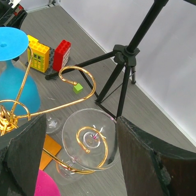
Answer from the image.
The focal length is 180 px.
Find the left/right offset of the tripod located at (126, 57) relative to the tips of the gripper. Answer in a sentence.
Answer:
With respect to the gripper tips, the lateral displacement of the tripod located at (126, 57) is 10.0 cm to the right.
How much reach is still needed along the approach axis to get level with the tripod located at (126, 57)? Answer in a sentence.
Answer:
The forward offset of the tripod located at (126, 57) from the gripper's fingertips along the gripper's axis is 24.6 cm.
